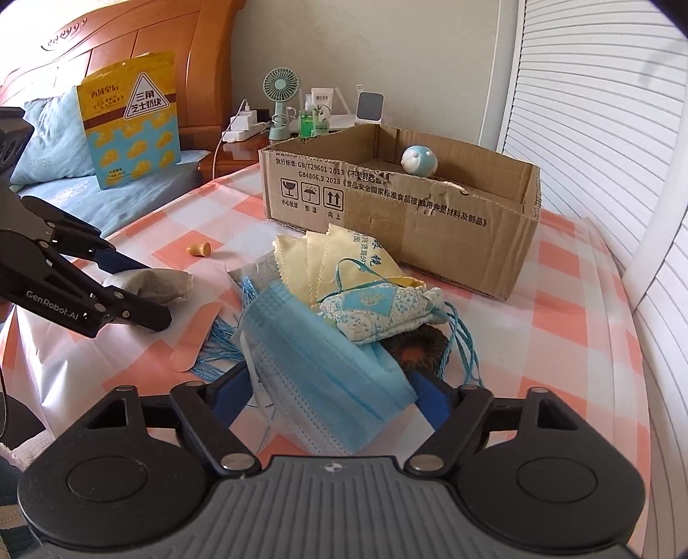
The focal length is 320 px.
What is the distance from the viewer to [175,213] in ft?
1.108

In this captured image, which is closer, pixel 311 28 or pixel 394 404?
pixel 394 404

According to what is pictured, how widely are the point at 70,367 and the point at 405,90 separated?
1.037 metres

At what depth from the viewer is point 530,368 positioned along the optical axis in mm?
185

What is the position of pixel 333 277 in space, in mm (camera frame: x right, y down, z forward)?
(-1, -12, 226)

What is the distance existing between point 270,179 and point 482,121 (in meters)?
0.888

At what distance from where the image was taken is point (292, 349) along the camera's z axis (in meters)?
0.139

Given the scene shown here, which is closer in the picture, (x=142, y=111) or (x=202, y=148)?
(x=142, y=111)

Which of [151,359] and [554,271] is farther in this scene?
[554,271]

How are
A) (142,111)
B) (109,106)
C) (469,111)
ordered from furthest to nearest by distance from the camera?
(469,111) > (142,111) > (109,106)

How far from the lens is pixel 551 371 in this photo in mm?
182

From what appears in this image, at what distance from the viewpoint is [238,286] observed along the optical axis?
22.4cm

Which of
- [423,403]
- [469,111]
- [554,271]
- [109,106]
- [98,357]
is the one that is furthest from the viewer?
[469,111]

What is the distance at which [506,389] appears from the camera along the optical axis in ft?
0.572

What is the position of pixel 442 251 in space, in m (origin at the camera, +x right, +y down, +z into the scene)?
(0.082, -0.033, 0.235)

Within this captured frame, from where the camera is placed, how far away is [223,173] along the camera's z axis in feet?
2.186

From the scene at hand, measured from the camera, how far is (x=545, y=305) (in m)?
0.234

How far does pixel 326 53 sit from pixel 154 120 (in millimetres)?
552

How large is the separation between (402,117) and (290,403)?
0.997 m

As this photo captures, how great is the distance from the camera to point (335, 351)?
0.137 metres

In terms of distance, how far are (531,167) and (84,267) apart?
546mm

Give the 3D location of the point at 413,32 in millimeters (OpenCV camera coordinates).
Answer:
(232, -784, 700)

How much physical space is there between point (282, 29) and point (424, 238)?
37.69 inches
